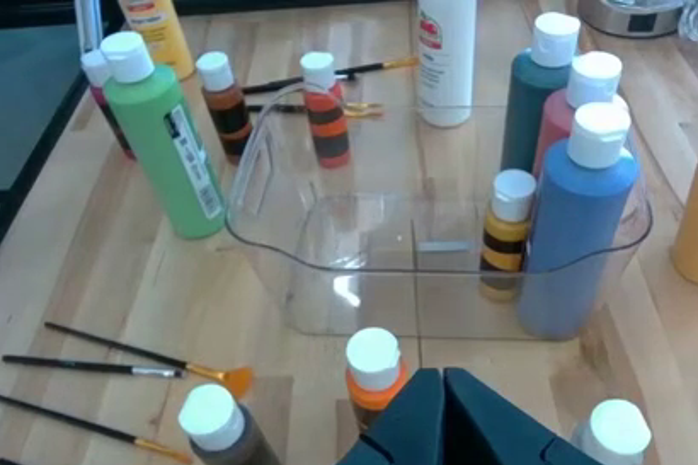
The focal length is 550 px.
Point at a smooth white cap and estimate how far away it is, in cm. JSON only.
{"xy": [210, 416], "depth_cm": 26.2}
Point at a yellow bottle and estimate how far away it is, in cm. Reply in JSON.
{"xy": [169, 43], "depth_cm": 59.7}
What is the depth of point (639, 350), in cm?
38.3
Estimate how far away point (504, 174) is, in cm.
34.8
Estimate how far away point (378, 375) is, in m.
0.275
